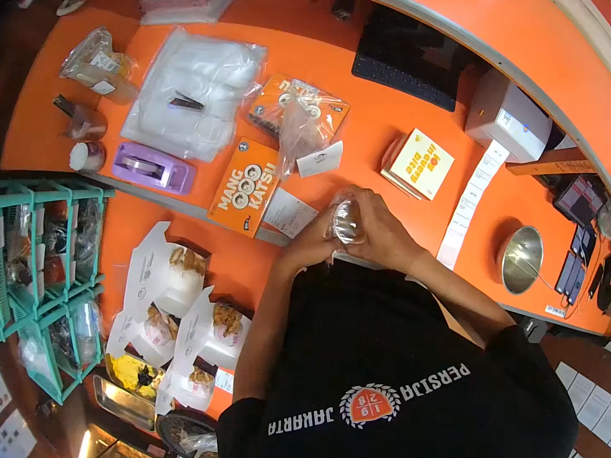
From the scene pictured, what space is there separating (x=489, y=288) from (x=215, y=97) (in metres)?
0.880

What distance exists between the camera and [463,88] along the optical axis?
53.3 cm

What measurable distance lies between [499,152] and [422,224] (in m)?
0.282

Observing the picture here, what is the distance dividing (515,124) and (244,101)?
0.607 m

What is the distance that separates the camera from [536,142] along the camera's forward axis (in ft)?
1.323

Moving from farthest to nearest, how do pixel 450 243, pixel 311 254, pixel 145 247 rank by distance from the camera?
1. pixel 450 243
2. pixel 145 247
3. pixel 311 254

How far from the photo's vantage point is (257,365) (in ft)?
1.258

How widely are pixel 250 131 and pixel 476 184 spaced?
1.801 ft

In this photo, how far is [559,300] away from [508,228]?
1.586ft

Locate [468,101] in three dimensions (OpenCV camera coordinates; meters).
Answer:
(0.428, -0.359, 0.541)

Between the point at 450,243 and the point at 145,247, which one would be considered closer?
the point at 145,247

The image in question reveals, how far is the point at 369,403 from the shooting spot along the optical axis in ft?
0.685

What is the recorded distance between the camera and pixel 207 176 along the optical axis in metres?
0.535

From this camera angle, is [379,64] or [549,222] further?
[549,222]

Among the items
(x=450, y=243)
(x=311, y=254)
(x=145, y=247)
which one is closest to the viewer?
(x=311, y=254)

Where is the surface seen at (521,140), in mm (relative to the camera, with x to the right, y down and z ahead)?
(485, -218, 416)

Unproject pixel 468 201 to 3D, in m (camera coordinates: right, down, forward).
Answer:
(0.405, -0.075, 0.556)

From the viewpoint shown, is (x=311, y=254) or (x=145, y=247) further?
(x=145, y=247)

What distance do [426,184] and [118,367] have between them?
111.1 cm

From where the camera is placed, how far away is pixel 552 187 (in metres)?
0.545

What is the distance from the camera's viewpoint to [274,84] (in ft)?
1.540

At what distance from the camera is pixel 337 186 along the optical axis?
0.562 m

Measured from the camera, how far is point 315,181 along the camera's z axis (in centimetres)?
55.7
